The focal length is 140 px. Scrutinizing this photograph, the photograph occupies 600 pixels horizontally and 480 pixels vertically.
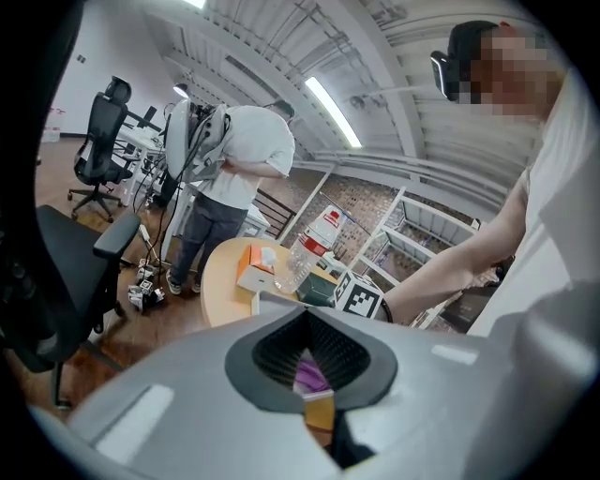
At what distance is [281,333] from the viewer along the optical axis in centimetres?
7.5

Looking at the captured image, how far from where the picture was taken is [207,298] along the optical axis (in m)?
0.261

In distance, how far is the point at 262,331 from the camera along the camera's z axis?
0.222 ft

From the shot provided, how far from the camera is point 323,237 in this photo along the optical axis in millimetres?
470

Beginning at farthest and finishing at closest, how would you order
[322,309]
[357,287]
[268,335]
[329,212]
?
[329,212] → [357,287] → [322,309] → [268,335]

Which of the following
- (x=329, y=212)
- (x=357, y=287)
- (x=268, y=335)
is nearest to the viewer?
(x=268, y=335)

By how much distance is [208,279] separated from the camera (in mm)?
309

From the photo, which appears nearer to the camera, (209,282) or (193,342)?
(193,342)

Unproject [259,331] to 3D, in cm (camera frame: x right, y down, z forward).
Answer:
(-2.4, 5.2, 6.8)

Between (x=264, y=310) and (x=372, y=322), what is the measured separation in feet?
1.057

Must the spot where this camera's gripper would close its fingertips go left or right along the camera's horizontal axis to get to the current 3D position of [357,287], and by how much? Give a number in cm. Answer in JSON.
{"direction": "right", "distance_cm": 8.5}

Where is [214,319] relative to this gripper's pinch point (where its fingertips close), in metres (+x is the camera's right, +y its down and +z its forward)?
(-0.180, 0.107, 0.118)

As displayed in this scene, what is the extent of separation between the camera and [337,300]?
230 mm

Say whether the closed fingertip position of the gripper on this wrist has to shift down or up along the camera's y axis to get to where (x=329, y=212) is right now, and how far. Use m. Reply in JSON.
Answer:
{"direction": "up", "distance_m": 0.144}

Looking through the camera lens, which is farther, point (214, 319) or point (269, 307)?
point (269, 307)

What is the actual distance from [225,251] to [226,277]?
5.69 inches

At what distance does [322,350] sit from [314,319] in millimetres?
23

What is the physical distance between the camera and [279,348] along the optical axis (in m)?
0.072

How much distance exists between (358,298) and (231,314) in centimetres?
26.3

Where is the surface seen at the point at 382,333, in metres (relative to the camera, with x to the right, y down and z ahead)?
(0.043, 0.051, 0.061)

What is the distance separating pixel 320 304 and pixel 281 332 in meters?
0.476

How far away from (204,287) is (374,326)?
0.348 meters

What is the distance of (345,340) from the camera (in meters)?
0.064

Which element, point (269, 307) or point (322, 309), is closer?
point (322, 309)

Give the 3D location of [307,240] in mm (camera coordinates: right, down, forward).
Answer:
(19, 11, 474)

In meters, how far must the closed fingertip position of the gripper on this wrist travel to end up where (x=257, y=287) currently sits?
0.315

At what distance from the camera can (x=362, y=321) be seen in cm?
7.8
